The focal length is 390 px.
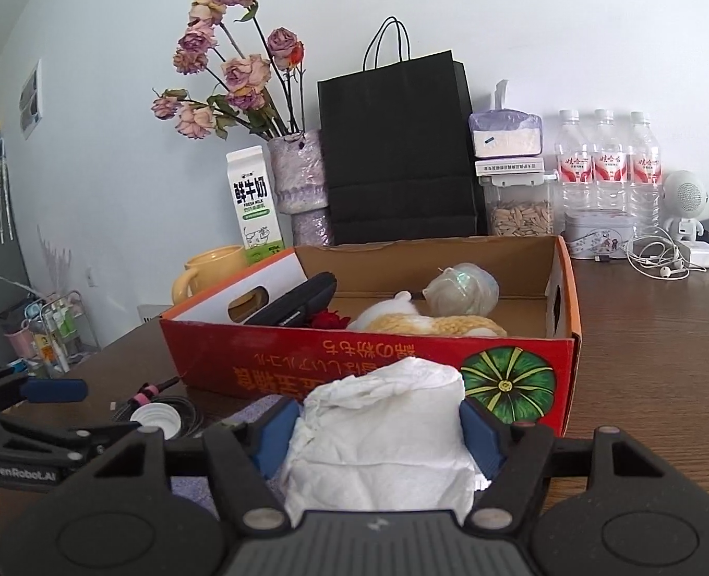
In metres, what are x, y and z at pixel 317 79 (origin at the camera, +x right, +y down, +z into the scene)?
(-0.081, -0.432, 0.717)

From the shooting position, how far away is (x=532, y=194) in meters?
0.522

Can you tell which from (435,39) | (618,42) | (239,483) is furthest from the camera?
(435,39)

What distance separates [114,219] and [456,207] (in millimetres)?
1224

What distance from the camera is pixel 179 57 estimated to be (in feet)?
1.977

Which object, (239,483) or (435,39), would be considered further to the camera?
(435,39)

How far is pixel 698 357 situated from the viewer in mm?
223

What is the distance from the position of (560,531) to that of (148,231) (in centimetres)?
132.2

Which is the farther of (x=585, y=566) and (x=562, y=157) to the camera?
(x=562, y=157)

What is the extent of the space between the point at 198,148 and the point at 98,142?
59.7 cm

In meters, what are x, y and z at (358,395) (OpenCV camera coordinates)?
(0.001, 0.040, 0.141)

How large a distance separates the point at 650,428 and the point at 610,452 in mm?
177

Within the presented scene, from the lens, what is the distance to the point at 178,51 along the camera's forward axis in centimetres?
60.2

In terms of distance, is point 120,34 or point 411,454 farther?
point 120,34

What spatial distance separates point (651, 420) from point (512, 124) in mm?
438

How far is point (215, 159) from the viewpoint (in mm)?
912

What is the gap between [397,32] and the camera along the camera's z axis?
606 millimetres

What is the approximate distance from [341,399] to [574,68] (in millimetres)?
673

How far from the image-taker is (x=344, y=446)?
4.80 inches

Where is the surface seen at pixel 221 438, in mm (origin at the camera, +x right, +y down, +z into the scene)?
(-31, 34, 82)

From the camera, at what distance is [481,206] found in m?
0.581

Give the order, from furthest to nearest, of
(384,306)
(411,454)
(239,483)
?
(384,306), (411,454), (239,483)

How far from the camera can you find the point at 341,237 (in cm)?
70.1
